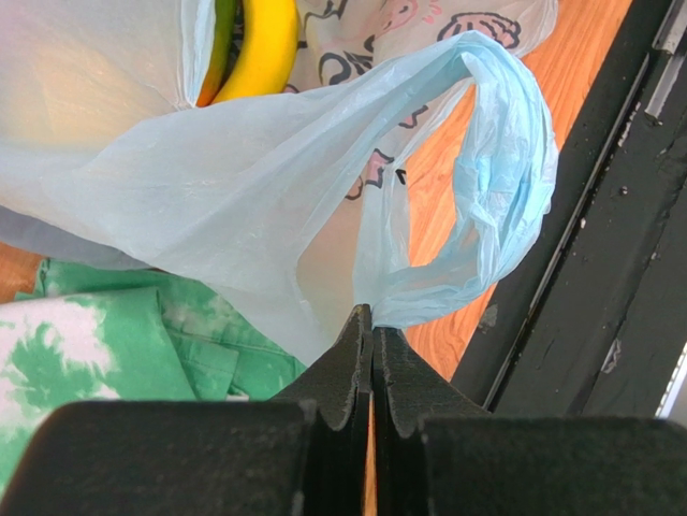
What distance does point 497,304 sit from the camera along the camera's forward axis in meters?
0.342

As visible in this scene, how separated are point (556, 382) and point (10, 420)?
0.361 metres

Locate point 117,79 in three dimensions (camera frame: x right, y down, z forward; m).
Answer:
(-0.132, -0.105, 0.282)

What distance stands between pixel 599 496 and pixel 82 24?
342mm

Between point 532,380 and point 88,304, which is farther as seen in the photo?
point 532,380

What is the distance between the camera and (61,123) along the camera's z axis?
10.92 inches

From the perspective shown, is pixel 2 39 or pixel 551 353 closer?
pixel 2 39

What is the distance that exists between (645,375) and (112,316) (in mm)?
374

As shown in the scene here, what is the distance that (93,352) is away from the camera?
28.4 centimetres

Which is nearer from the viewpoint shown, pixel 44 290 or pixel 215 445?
pixel 215 445

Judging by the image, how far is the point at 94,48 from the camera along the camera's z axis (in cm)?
28.3

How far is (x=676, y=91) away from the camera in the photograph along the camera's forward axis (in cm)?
35.2

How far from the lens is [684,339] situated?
337mm

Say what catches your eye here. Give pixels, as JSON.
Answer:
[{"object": "bag", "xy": [235, 183]}]

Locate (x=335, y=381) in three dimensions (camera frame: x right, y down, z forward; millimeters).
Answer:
(-1, 24, 89)

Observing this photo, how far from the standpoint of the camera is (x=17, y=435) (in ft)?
0.945

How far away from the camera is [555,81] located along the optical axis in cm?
34.9

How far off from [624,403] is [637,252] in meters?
0.116
